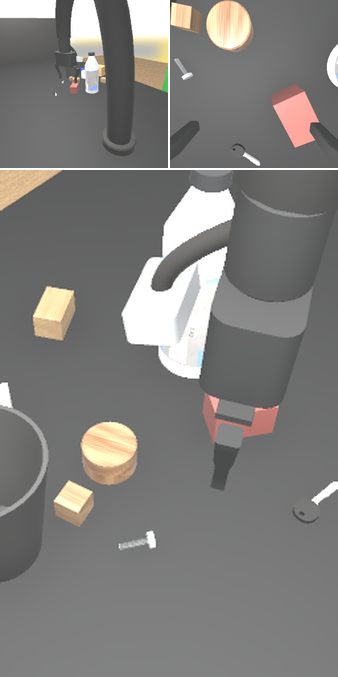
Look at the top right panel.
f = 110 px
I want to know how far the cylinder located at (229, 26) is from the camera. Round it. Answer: I'd say 4 inches.
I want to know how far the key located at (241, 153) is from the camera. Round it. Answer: I'd say 6 inches.
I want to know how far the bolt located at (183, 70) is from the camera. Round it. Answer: I'd say 5 inches.
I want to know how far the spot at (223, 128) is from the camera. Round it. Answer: I'd say 6 inches.
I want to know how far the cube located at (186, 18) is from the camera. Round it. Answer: I'd say 4 inches.
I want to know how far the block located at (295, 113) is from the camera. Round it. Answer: I'd say 4 inches.
